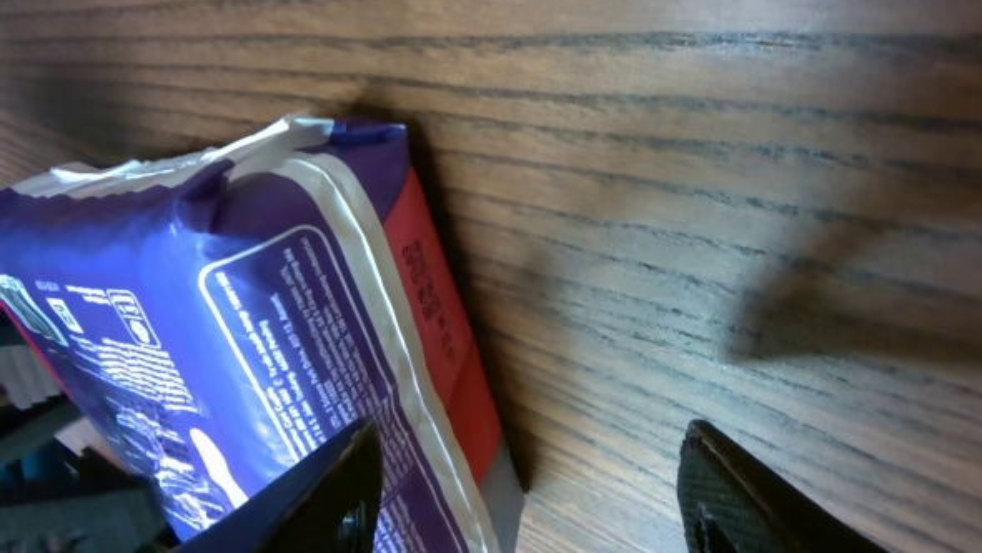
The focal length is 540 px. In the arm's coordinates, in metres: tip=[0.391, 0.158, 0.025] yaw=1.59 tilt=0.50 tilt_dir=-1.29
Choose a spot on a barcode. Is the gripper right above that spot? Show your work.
Barcode: at (30, 325)
Spot straight below the gripper: (595, 342)
Offset right in the picture ≈ -0.139 m
Offset up in the picture ≈ -0.012 m, after correcting for the viewing angle (in raw pixels, the point is above the landing spot)
Picture right, in the arm's axes = (cos(yaw), sin(yaw)) = (cos(1.59), sin(1.59)) = (-0.019, 1.000)
Picture up, in the arm's axes = (-sin(yaw), cos(yaw)) = (-1.000, -0.019)
Move = offset right * picture right + offset up * picture up = -0.139 * (-0.019, 1.000) + (-0.012) * (-1.000, -0.019) = (0.015, -0.139) m
Goal = tip + move = (0.391, 0.158) + (0.015, -0.139) = (0.406, 0.019) m
Distance to move = sqrt(0.015^2 + (-0.139)^2) = 0.140 m
Lined up (within 0.02 m)? 0.140 >= 0.02, so no
